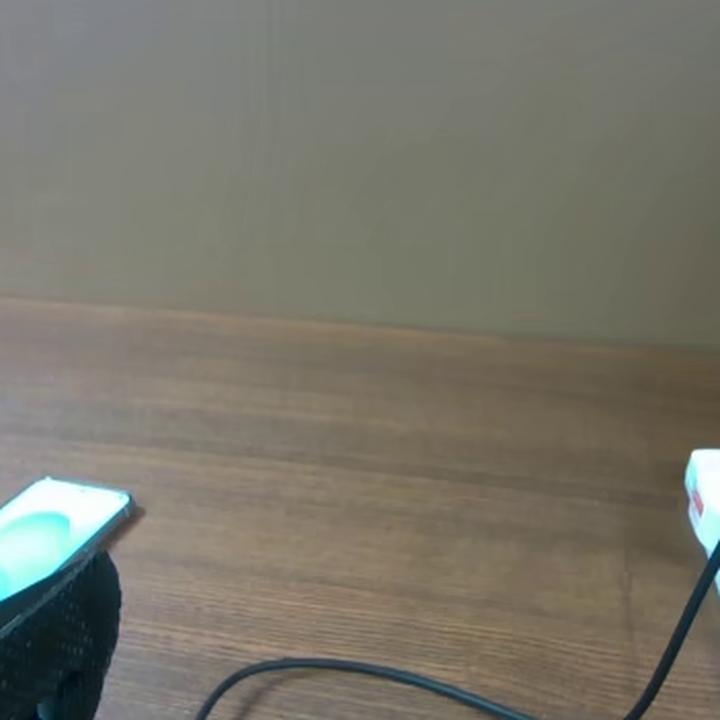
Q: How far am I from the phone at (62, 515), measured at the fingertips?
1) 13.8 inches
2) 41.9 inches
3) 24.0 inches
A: 1)
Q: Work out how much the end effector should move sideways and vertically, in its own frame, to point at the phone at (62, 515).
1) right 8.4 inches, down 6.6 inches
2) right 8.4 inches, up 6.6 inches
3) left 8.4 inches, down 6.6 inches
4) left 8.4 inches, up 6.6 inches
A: 3)
